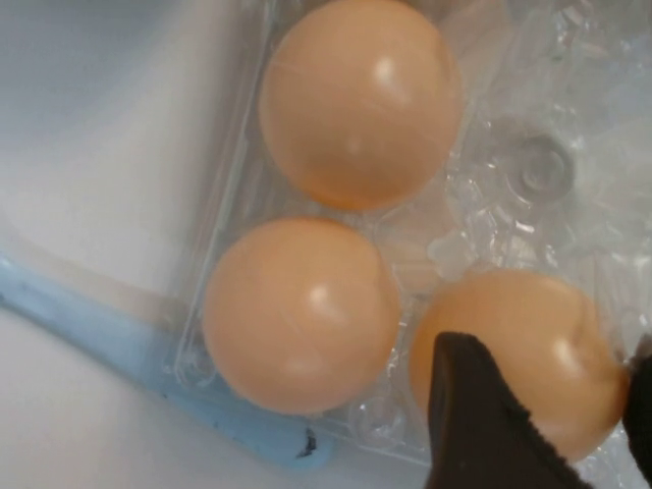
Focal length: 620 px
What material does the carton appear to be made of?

The carton appears to be made of clear plastic.

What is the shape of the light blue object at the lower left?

It is long and narrow, with a rounded end.

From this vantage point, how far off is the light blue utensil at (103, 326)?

Approx. 19.2 centimeters.

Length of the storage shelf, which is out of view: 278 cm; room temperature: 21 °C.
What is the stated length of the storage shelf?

278 cm

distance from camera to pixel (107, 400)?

Approx. 19.7 centimeters.

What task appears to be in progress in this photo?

Gripping or placing an egg

